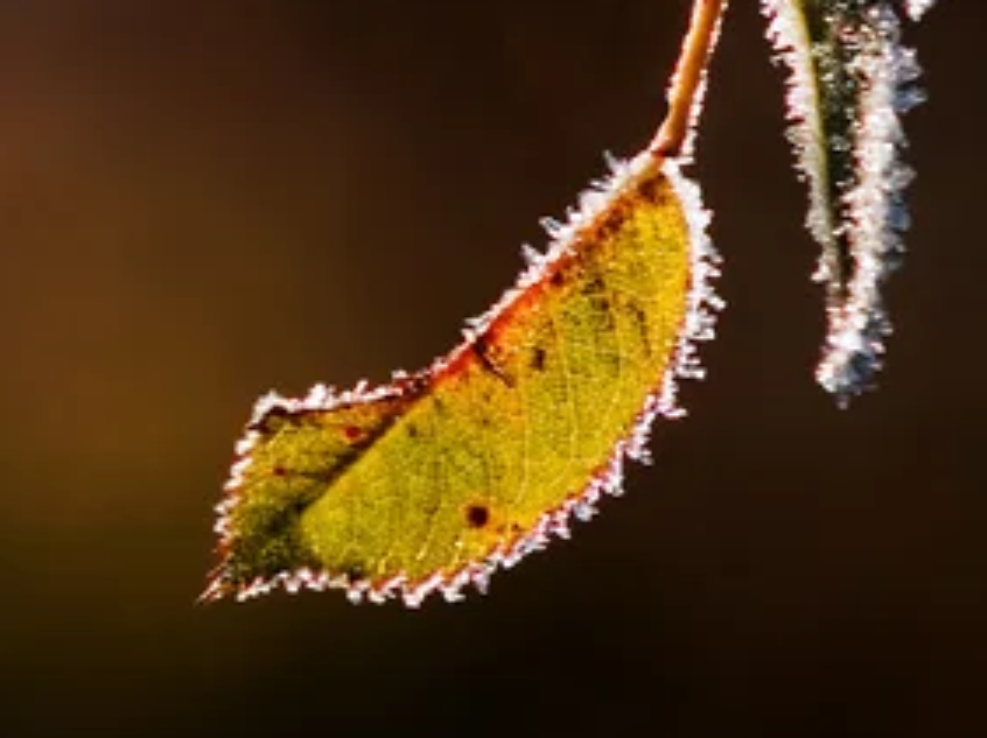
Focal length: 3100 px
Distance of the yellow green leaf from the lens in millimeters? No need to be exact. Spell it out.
One hundred eighty-one millimetres.
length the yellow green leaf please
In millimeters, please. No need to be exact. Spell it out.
Thirty-five millimetres.
